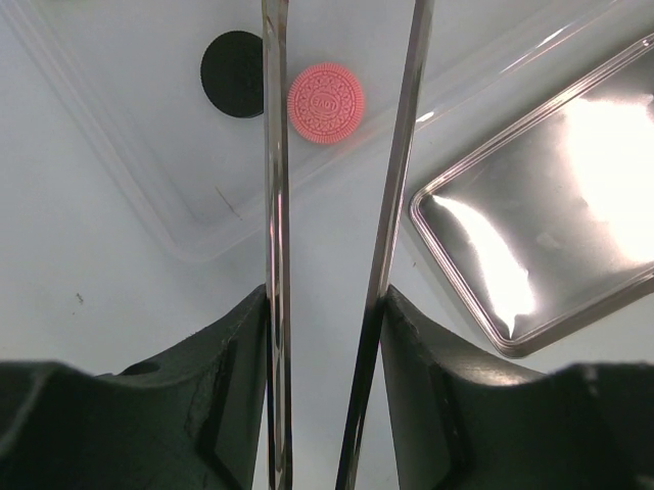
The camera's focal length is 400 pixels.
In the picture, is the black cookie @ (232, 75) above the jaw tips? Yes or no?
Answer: yes
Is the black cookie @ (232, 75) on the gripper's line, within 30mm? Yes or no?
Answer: no
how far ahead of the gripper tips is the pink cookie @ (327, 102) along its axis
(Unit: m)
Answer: 0.125m
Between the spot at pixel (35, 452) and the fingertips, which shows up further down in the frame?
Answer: the spot at pixel (35, 452)
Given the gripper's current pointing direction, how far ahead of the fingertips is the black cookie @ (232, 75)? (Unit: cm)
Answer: 13.6cm
